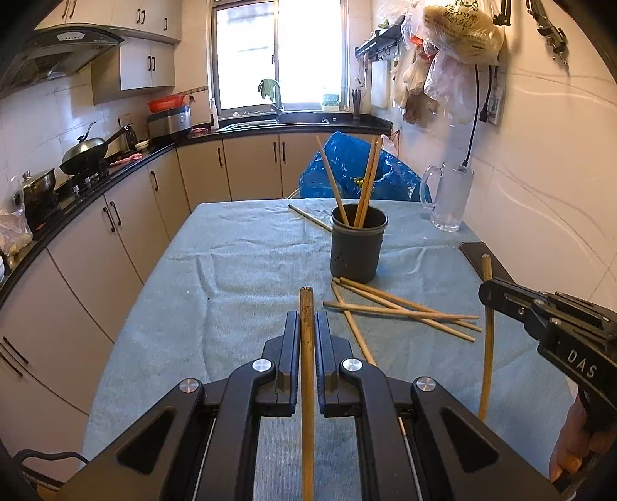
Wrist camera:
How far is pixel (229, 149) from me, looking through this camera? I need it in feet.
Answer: Around 4.5 ft.
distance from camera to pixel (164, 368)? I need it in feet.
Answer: Somewhere near 0.8 ft.
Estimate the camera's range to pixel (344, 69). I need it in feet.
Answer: Its depth is about 4.9 ft.
